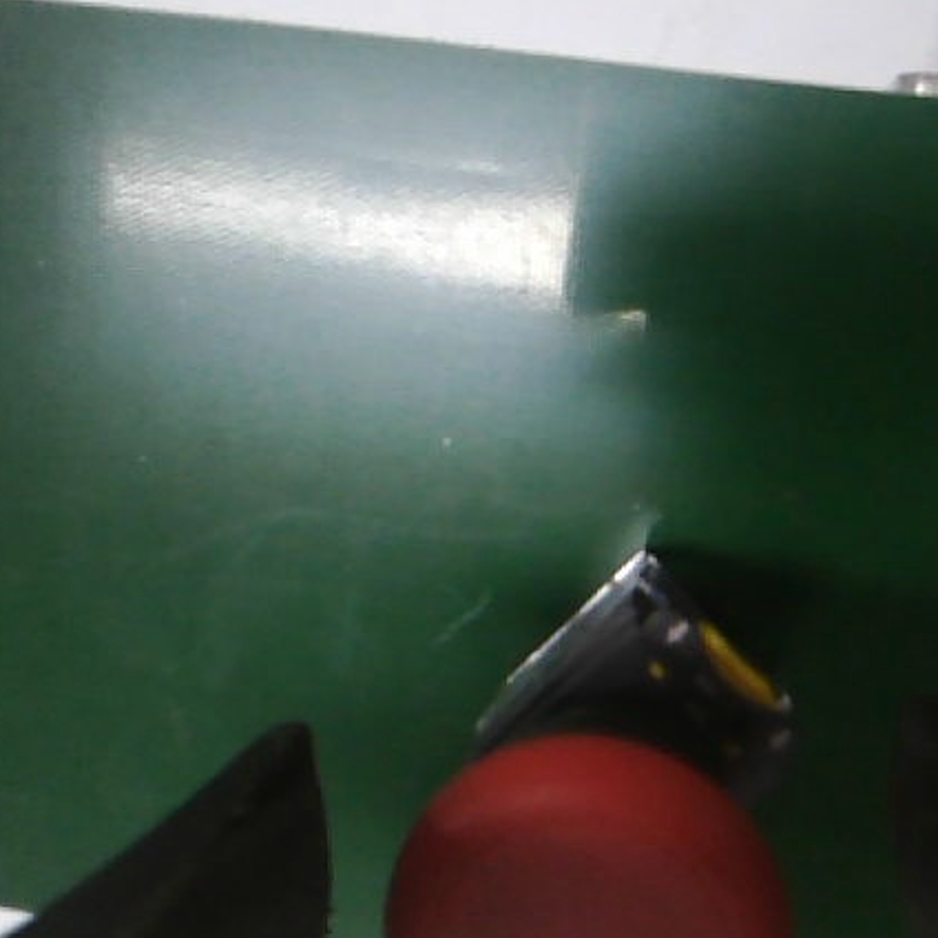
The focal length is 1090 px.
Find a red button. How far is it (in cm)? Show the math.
Location: (587, 903)
Edge pixels: (390, 895), (784, 895)
Size in pixels = 784 - 390 = 394 px
Physical size ≈ 3.9 cm
Depth = focal length · physical size / size in pixels = 1090 · 3.9 / 394 = 10.8 cm
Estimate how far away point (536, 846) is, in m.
0.10
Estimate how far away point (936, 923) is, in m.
0.10
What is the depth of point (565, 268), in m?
0.16
